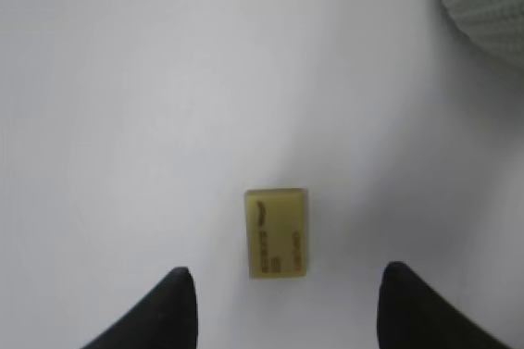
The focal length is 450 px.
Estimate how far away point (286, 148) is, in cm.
16.3
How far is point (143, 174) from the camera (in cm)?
16.5
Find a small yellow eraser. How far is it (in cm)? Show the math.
Position in the image: (276, 215)
Endpoints: (275, 190), (277, 277)
Size in the image = sqrt((277 - 275)^2 + (277 - 190)^2) = 87 px
True size ≈ 3.2 cm
Distance = focal length * true size / size in the image = 450 * 3.2 / 87 = 16.6 cm
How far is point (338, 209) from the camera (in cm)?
16.8
